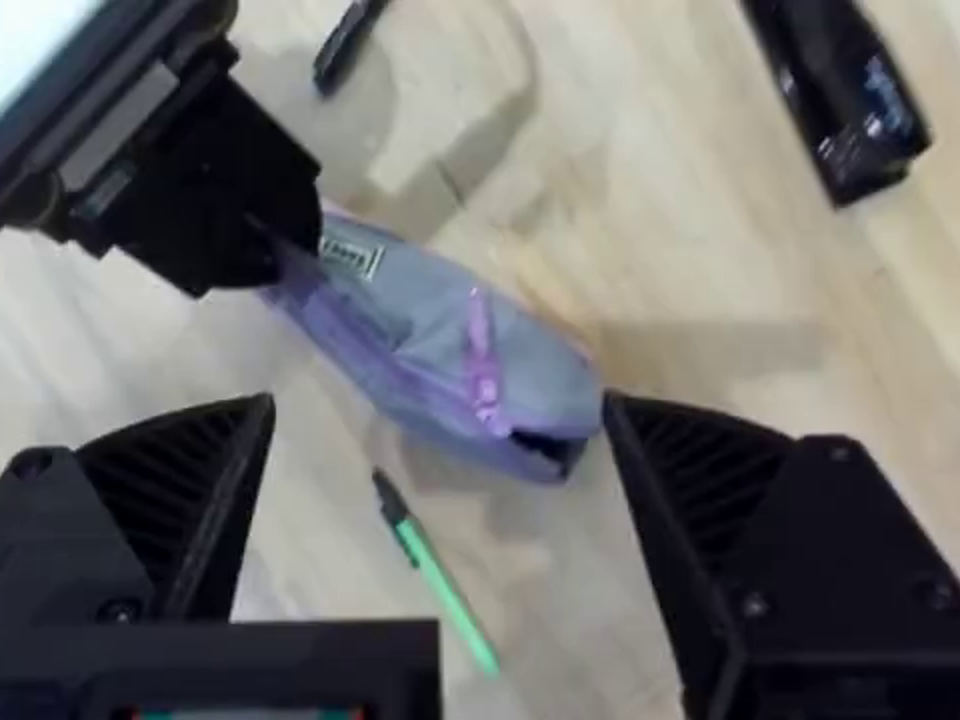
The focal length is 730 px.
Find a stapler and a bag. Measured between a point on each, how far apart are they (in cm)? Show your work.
Stapler: pixel (845, 89), depth ~ 36.2 cm
Bag: pixel (457, 363), depth ~ 37.6 cm
Gap across the image ~ 23.5 cm
Depth gap = 37.6 - 36.2 = 1.4 cm
Straight-line distance = sqrt(gap across the image**2 + depth gap**2) = sqrt(23.5**2 + 1.4**2) = 23.5 cm
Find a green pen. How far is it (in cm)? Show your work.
Position in the image: (401, 519)
Opposite edges: (374, 473), (493, 675)
Size in the image = sqrt((493 - 374)**2 + (675 - 473)**2) = 234 px
True size ~ 14.4 cm
Depth = focal length * true size / size in the image = 730 * 14.4 / 234 = 44.9 cm
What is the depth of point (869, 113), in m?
0.357
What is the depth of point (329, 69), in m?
0.432
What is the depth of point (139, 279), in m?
0.462
